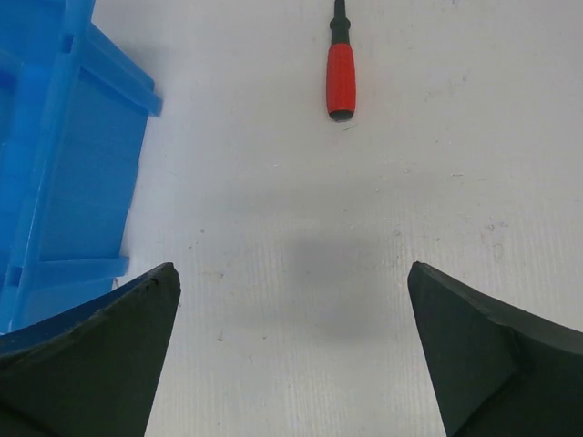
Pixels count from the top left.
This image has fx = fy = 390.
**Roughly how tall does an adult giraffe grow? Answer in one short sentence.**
An adult giraffe grows to roughly 5 metres tall.

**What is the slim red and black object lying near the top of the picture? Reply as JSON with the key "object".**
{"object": "screwdriver"}

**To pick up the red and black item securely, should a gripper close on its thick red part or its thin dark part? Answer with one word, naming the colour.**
Red

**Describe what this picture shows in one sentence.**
Two dark gripper fingers reach over a scuffed pale surface with a red-handled screwdriver lying at the top and part of a blue plastic container on the left.

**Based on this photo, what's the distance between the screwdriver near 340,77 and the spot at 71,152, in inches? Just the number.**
7.5

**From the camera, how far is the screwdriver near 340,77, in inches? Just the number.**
11.5

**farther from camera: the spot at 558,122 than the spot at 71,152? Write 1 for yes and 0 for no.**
1

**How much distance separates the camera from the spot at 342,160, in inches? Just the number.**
12.1

